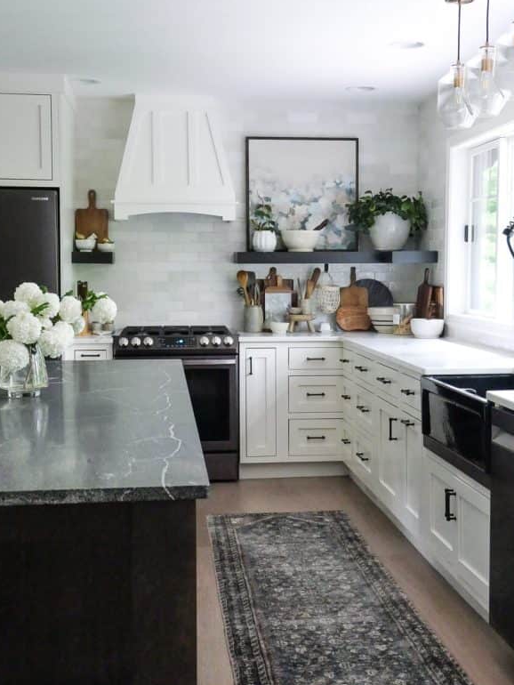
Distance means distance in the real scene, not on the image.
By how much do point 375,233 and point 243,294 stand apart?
1025 millimetres

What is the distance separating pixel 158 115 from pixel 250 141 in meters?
0.70

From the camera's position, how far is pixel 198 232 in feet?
20.5

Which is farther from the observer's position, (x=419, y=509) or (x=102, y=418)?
(x=419, y=509)

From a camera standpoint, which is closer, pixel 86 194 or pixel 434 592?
pixel 434 592

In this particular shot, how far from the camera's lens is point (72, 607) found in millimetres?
2424

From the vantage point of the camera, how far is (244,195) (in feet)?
20.5

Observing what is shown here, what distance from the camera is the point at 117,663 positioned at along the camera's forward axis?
2.47 metres

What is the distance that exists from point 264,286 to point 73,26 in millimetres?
2415

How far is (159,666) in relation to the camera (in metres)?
1.73

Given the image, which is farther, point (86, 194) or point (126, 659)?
point (86, 194)

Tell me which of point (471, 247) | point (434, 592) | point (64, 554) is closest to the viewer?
point (64, 554)

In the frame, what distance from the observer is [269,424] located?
18.8 ft

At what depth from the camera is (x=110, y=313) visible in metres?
3.36

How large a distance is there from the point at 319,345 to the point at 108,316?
261 cm

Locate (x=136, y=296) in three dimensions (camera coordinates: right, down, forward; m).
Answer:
(-0.85, -0.32, 6.23)

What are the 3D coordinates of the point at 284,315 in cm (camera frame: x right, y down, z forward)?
(20, -20, 637)

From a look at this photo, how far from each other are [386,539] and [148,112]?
321 cm

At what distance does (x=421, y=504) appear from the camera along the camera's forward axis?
400 cm

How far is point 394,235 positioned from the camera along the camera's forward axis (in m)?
6.05

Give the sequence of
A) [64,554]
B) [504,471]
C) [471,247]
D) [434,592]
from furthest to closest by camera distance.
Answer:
[471,247] → [434,592] → [504,471] → [64,554]

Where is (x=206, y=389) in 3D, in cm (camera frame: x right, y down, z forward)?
(-32, 30, 567)

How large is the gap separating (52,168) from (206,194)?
1.00m
